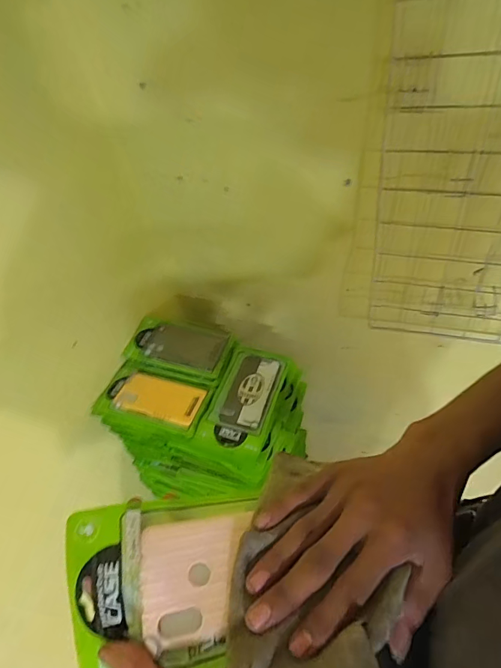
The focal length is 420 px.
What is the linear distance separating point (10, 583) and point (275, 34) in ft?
2.81

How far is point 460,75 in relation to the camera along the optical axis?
526mm

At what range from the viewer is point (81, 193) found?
0.82m

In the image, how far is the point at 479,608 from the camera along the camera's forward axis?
33.5 centimetres

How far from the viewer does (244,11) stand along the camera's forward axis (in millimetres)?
517

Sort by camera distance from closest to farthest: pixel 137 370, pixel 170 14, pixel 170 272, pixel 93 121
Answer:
pixel 170 14 → pixel 93 121 → pixel 137 370 → pixel 170 272

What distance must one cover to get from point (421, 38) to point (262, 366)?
1.820 ft

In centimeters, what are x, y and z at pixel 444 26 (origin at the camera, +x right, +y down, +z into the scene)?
(23.1, -36.7, 50.1)

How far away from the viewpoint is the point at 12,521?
631 millimetres

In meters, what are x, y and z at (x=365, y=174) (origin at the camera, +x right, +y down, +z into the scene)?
(0.177, -0.245, 0.646)

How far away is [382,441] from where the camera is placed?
124.2 centimetres

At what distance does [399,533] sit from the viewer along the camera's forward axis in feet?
0.93

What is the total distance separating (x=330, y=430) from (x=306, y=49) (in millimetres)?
948

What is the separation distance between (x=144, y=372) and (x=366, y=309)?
1.533 ft

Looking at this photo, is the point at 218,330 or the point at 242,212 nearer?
the point at 242,212

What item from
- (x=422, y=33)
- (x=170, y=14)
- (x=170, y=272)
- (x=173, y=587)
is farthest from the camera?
(x=170, y=272)

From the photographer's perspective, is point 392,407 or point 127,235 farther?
point 392,407

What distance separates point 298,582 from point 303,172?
1.931 feet

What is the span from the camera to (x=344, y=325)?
3.067 feet

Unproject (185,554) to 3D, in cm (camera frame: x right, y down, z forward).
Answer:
(-4.5, 15.4, 29.3)

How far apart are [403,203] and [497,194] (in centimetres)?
12.3

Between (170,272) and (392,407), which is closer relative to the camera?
(170,272)

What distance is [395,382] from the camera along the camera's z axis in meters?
1.04
